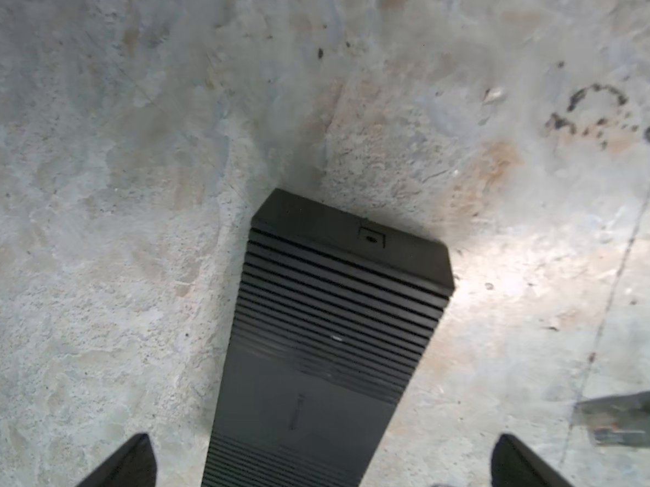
Input: How far forward of the tool tip is the small round switch port @ (372, 238), along the tool axis (centimeters)?
Output: That'd be 5 cm.
Input: Lateral offset, tool tip to the small round switch port @ (372, 238) (centimeters)?
Output: 2 cm right, roughly.
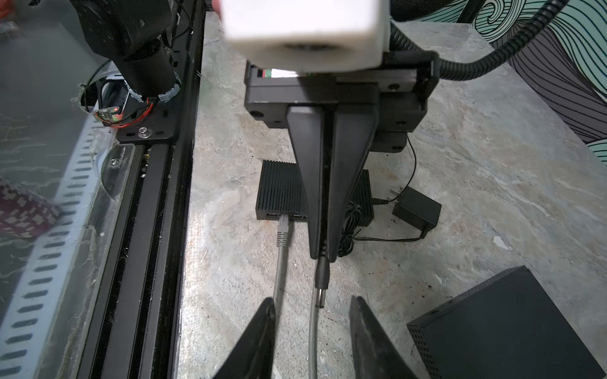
Input: How far forward of the tool tip is the narrow ribbed matte black box @ (279, 190), along the tool axis (centimeters)?
Output: That'd be 16 cm.
Input: Lateral offset, tool tip to the wide flat dark-grey box @ (512, 324) (centimeters)?
Output: 21 cm right, roughly.
